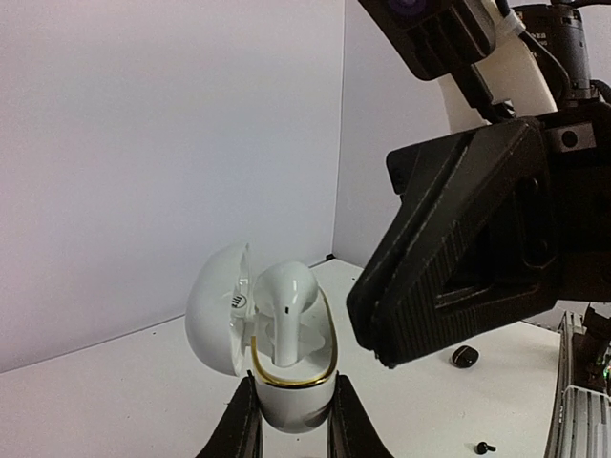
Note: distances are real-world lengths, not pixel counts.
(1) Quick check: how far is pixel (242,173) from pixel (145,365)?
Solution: The direct distance between pixel (242,173) and pixel (145,365) works out to 46 centimetres.
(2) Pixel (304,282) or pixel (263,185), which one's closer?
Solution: Between pixel (263,185) and pixel (304,282), the one closer to the camera is pixel (304,282).
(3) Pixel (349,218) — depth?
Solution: In camera coordinates, pixel (349,218) has a depth of 101 centimetres.
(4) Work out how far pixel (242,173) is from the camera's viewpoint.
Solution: From the viewpoint of this photo, pixel (242,173) is 73 centimetres away.
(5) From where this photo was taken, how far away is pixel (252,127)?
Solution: The distance between the lens and pixel (252,127) is 72 centimetres.
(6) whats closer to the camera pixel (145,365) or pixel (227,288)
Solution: Looking at pixel (145,365) and pixel (227,288), what sits nearer the lens is pixel (227,288).
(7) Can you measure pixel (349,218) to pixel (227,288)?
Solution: The direct distance between pixel (349,218) and pixel (227,288) works out to 95 centimetres.
